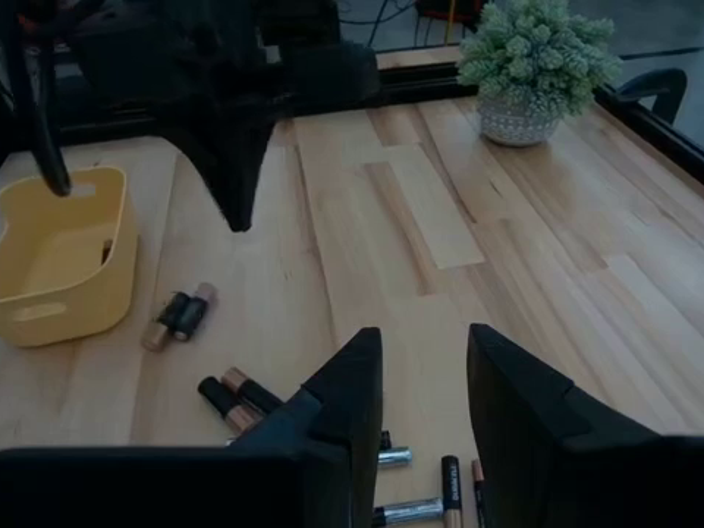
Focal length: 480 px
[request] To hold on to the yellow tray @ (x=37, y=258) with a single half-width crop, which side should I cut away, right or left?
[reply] right
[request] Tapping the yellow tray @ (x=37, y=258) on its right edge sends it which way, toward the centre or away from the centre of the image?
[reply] away from the centre
